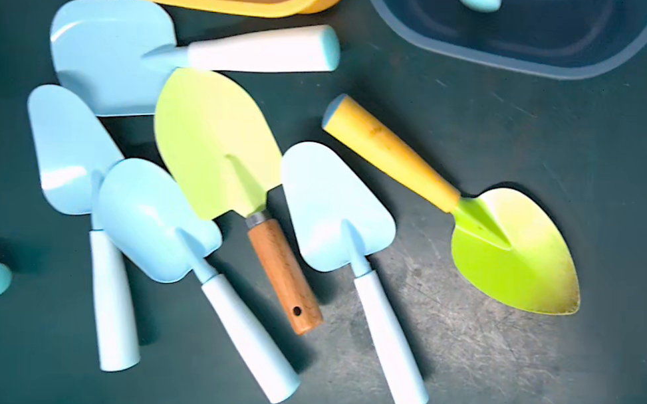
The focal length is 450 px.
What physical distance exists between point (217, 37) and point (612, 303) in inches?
13.15

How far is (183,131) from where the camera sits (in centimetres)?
35.1

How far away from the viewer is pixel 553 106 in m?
0.28

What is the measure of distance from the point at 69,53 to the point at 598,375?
43.9 centimetres

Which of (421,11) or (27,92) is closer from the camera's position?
(421,11)

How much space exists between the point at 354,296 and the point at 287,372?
74mm

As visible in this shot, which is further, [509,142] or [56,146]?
[56,146]

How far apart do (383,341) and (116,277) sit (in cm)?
20.9

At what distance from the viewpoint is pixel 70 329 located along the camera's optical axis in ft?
1.40

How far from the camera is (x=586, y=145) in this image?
0.28 m

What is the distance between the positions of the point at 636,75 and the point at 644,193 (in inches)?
2.93

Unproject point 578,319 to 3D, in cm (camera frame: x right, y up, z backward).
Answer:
(19.2, -8.2, -29.8)

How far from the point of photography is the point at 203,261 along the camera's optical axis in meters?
0.37

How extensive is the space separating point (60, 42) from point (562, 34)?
13.28 inches

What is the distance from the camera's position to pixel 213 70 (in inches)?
13.50

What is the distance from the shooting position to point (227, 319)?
360 mm

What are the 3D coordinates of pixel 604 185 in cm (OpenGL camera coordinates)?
(19.6, 1.2, -27.8)

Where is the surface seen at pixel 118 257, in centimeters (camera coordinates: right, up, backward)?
(-14.8, -4.2, -38.9)

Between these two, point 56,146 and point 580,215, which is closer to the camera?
point 580,215

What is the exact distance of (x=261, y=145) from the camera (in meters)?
0.35

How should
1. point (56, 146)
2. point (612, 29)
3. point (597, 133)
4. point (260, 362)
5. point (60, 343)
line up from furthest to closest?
1. point (60, 343)
2. point (56, 146)
3. point (260, 362)
4. point (597, 133)
5. point (612, 29)

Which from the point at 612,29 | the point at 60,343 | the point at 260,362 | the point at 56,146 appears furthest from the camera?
the point at 60,343

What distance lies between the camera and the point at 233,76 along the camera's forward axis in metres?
0.34
